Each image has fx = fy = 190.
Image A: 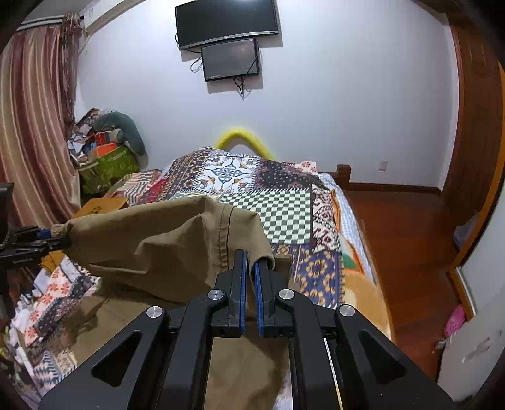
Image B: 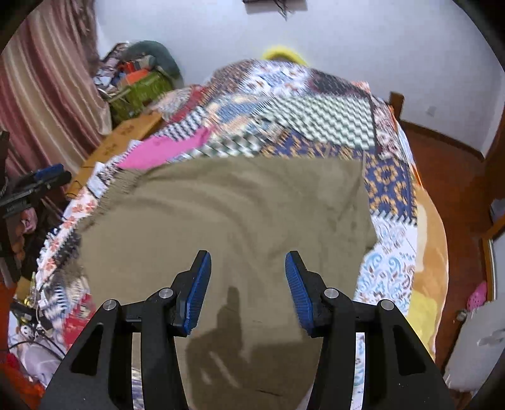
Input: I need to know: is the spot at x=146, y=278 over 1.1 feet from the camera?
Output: no
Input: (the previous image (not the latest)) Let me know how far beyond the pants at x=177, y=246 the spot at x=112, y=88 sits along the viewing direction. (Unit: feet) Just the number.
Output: 3.6
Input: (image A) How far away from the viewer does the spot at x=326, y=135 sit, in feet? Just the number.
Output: 4.4
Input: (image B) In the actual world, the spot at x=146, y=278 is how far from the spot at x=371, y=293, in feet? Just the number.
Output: 0.8
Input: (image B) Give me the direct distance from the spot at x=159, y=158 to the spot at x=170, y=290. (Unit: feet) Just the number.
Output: 1.4
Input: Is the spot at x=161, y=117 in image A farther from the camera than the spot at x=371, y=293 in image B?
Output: yes
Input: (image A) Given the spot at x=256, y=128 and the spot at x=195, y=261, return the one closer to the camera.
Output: spot at x=195, y=261
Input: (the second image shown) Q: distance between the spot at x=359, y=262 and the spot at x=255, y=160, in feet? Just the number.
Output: 0.7
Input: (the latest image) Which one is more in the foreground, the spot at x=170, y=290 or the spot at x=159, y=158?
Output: spot at x=170, y=290
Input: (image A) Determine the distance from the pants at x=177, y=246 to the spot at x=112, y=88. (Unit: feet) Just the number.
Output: 6.7
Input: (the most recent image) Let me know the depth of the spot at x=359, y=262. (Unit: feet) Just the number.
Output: 0.6
